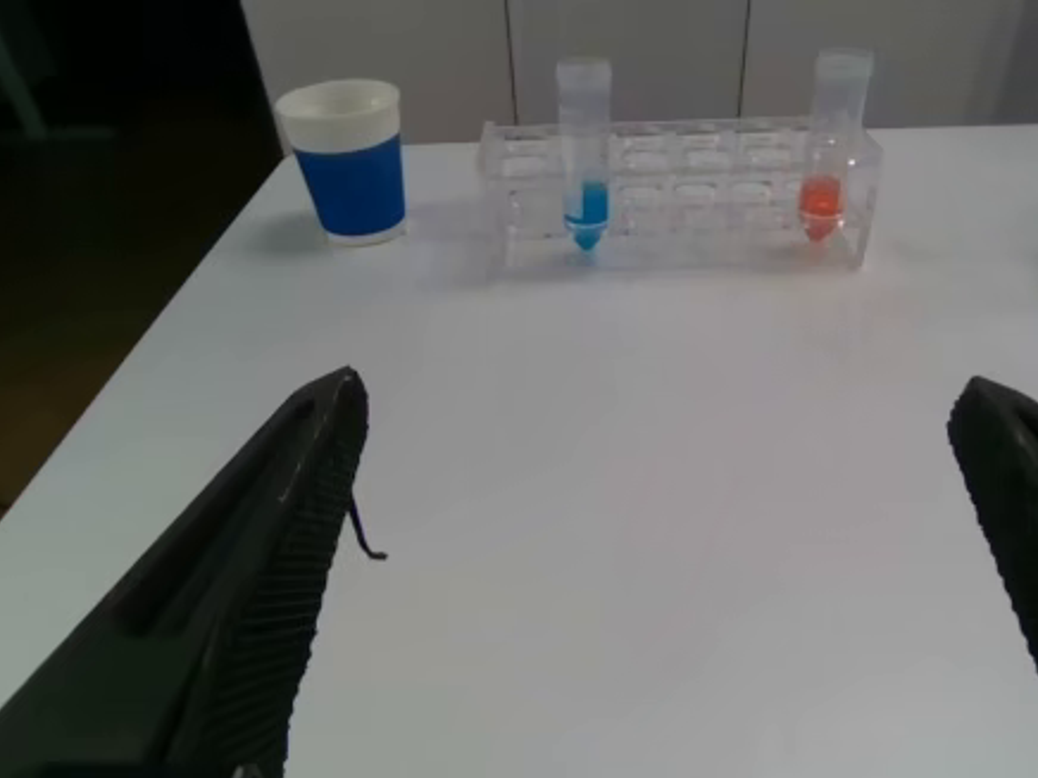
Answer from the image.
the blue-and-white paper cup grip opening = 6.3 centimeters
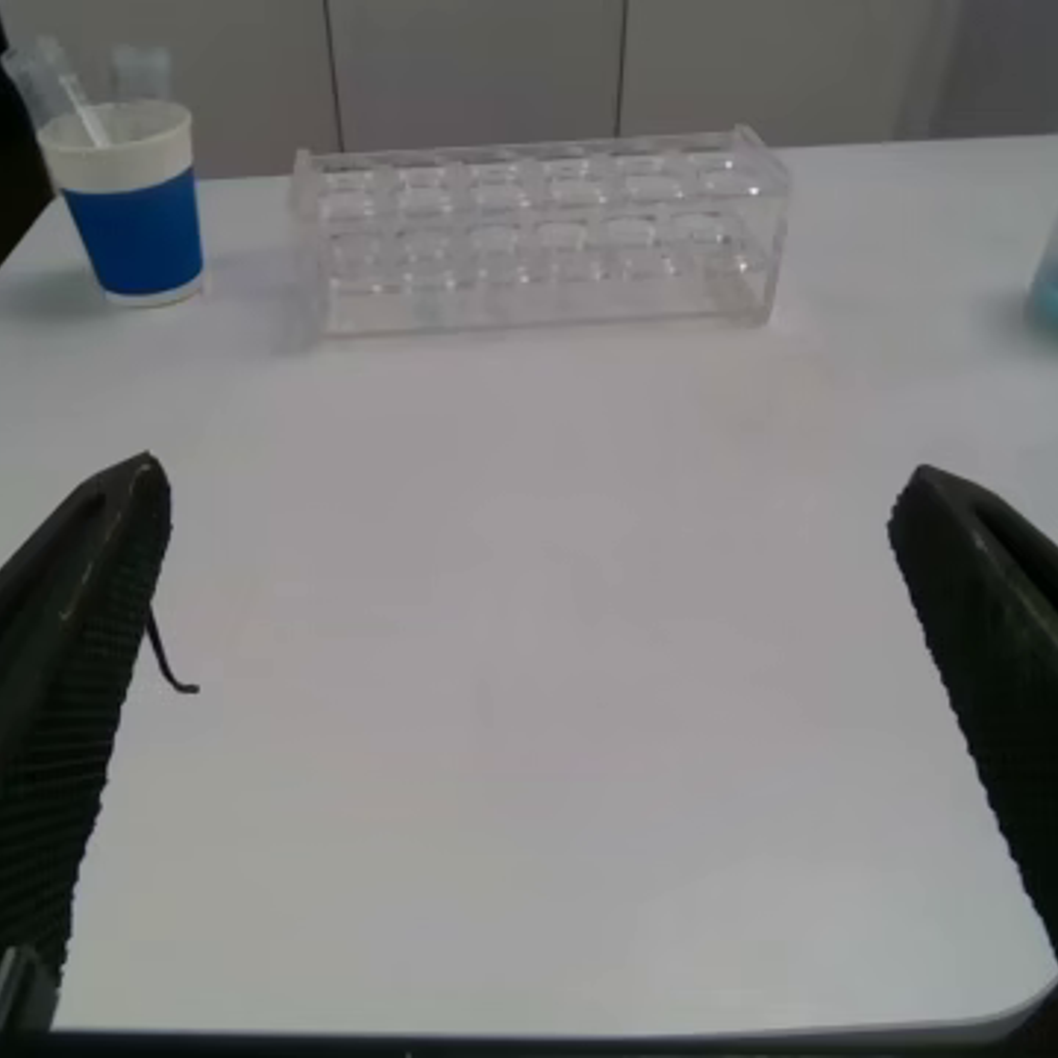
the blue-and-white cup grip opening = 6.2 centimeters
